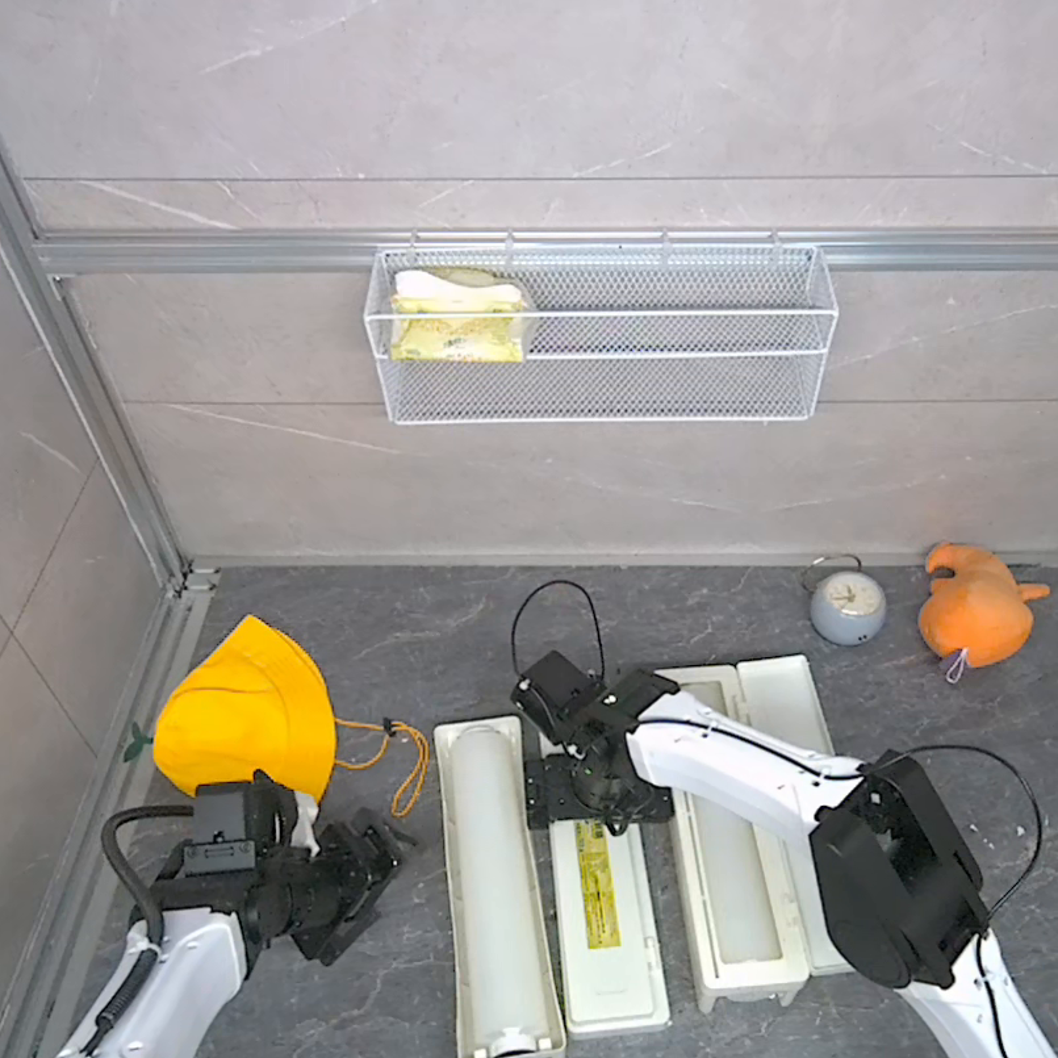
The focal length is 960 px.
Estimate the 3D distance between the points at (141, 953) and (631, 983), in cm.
44.7
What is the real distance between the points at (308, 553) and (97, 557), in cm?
25.5
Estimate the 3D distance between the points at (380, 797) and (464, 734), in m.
0.116
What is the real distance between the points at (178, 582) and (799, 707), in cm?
80.6
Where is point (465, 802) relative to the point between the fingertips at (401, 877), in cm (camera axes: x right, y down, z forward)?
5.1, -5.7, 7.1
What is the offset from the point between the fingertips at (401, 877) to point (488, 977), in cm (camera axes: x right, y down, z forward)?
8.4, 7.7, -4.1
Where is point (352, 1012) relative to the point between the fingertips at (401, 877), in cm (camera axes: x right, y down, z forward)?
-4.4, 12.3, -0.3
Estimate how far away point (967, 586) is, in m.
1.094
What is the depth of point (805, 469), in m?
1.163
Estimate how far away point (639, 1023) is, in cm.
85.5
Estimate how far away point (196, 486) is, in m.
1.185
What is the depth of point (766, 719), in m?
0.990
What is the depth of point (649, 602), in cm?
119.5
